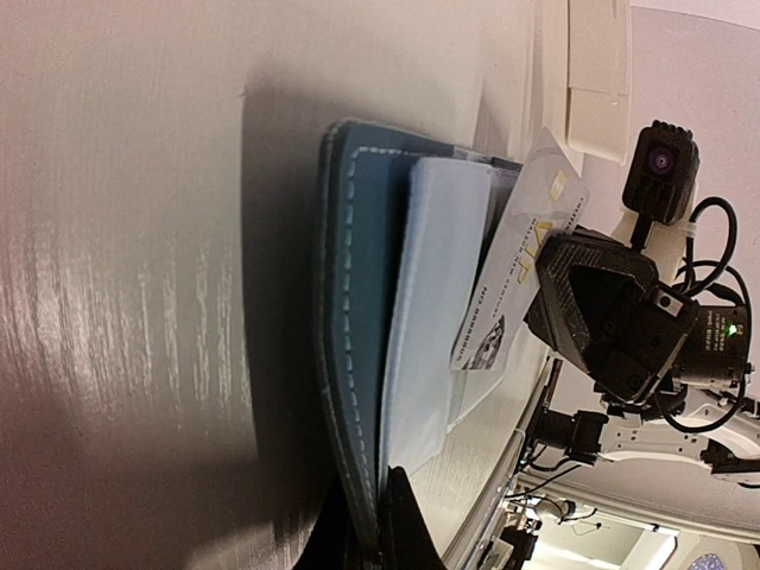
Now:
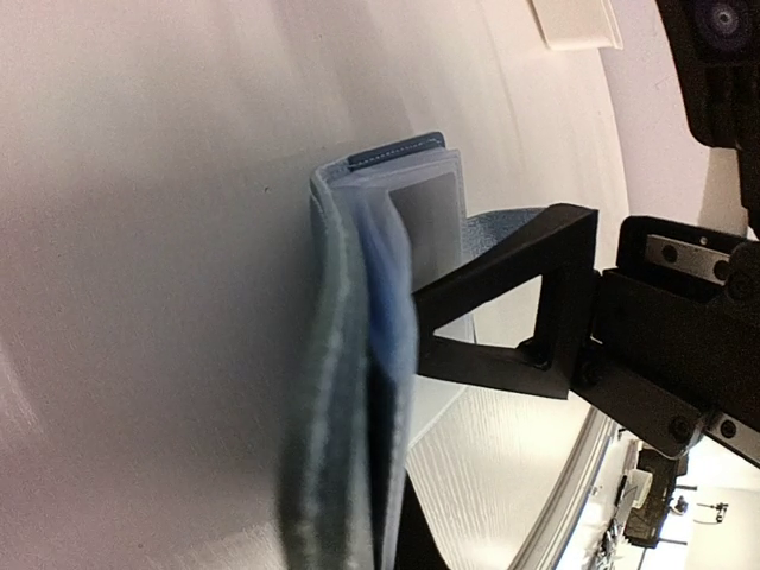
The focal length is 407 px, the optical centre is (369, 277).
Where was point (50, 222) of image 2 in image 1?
[333, 89]
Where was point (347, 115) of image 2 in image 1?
[490, 140]
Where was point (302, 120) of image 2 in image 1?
[475, 128]
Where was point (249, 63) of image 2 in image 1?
[467, 59]
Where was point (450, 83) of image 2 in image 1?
[528, 146]
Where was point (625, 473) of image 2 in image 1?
[492, 538]
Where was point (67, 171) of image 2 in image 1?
[361, 52]
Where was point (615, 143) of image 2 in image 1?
hidden
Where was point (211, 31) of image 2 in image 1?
[458, 15]
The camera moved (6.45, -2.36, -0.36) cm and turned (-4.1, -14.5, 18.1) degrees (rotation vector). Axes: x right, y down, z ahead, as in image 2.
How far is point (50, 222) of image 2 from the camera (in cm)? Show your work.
In image 1: (333, 89)
Lens distortion: too large to triangulate
Depth ~ 6.5 cm
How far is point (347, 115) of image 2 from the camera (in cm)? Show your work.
In image 1: (490, 140)
Lens distortion: too large to triangulate
Depth ~ 12.5 cm
